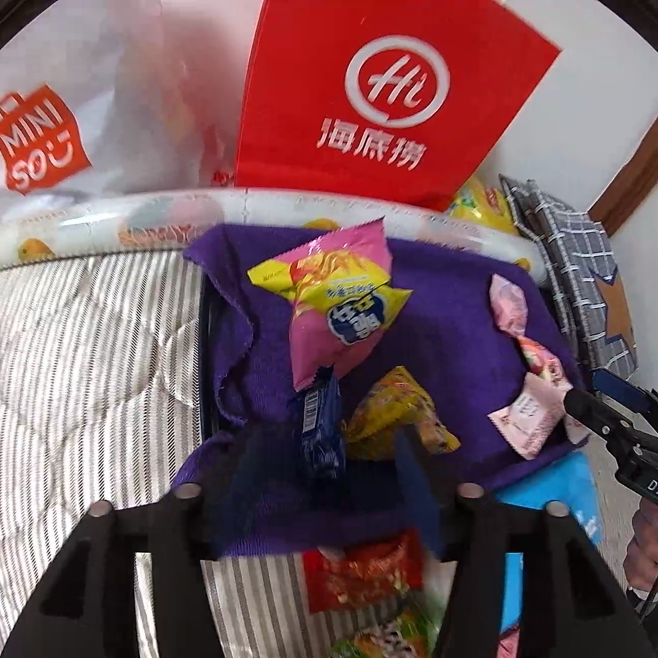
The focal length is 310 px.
Could you check which is nearer to the camera, the yellow snack bag at pixel (395,410) or the purple towel at pixel (455,324)?
The yellow snack bag

If you measured the dark blue bar at pixel (321,430) with a tape, what would you get along its longest side? Use inches.
Roughly 2.0 in

Guess how far the red paper bag at pixel (384,96) is from the lens. Use inches.
Roughly 7.1 in

